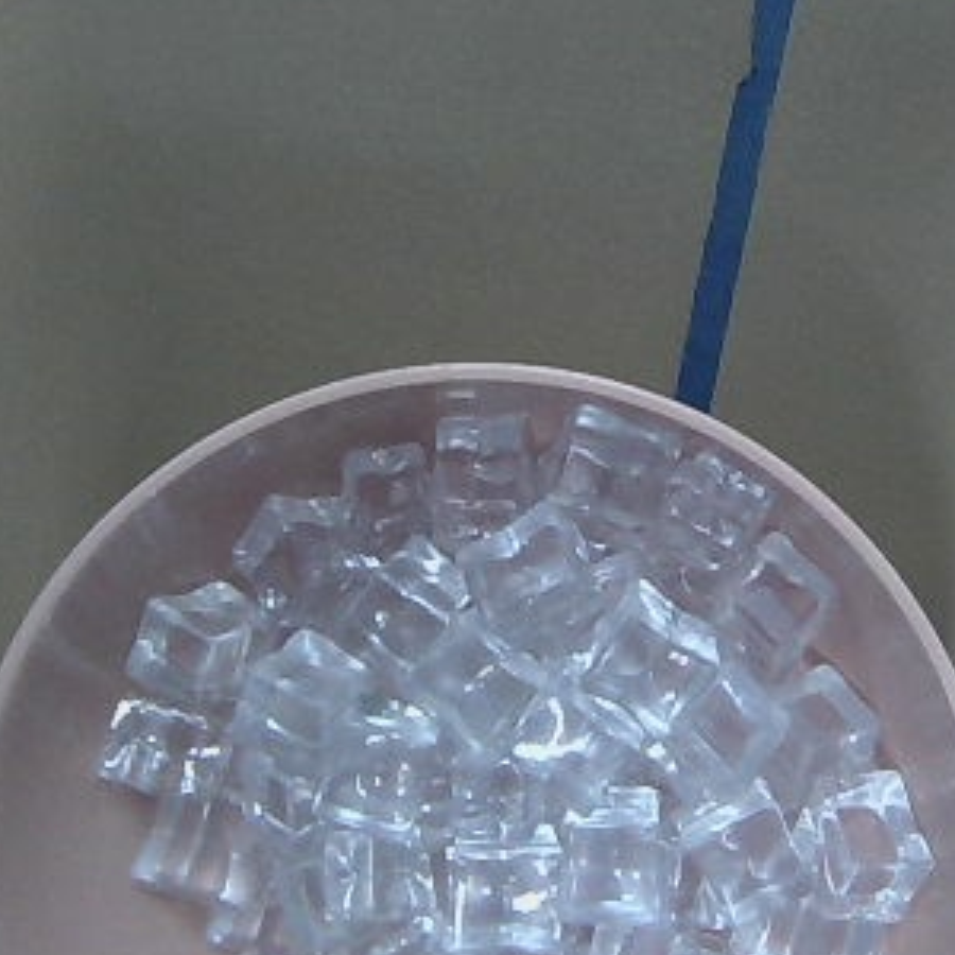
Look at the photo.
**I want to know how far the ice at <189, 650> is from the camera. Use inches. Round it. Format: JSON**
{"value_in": 13}

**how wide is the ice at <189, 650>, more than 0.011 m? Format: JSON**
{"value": true}

